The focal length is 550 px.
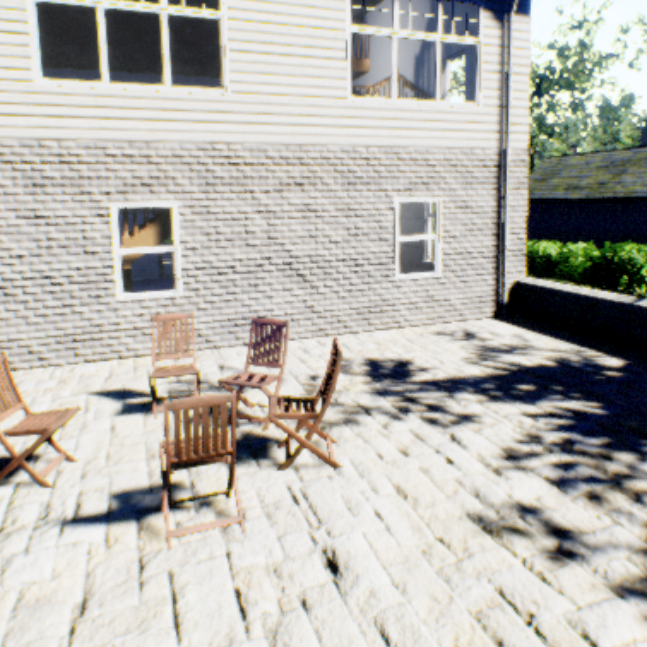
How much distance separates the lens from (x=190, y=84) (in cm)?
1776

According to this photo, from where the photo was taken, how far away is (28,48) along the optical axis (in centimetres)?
785

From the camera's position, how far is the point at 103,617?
3642mm

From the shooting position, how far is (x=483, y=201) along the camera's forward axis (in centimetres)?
1088

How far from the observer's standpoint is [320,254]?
9.99m

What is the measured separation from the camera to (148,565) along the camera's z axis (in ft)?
13.5

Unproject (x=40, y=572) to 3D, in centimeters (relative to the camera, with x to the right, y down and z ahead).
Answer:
(-195, 169, 408)

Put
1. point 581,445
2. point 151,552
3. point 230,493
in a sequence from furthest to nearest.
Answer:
point 581,445
point 230,493
point 151,552

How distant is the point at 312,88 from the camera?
930cm

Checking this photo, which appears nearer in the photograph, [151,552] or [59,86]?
[151,552]

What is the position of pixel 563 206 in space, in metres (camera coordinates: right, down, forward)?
(11.71, -5.80, 25.71)

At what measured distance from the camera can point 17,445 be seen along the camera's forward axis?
20.1 feet

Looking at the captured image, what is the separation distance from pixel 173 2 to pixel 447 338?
29.3ft

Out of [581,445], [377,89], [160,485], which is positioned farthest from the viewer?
[377,89]

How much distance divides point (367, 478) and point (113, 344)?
5623mm

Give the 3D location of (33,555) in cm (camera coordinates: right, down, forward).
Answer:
(-210, 165, 427)

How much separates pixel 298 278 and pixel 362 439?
455 cm

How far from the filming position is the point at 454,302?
1113 cm

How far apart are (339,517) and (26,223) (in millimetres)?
6726

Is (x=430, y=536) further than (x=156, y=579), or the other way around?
(x=430, y=536)

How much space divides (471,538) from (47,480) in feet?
12.3

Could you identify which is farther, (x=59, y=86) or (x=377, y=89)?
(x=377, y=89)

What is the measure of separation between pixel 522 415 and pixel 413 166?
5.59 meters
